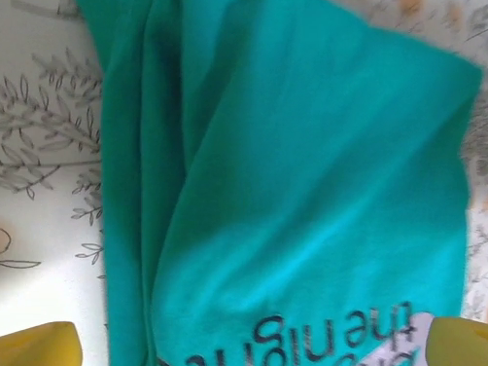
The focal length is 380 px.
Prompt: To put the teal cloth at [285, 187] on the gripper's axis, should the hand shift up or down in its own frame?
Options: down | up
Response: up

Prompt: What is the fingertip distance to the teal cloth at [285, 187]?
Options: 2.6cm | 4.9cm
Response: 4.9cm

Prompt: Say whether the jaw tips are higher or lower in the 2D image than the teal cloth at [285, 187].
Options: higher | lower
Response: lower

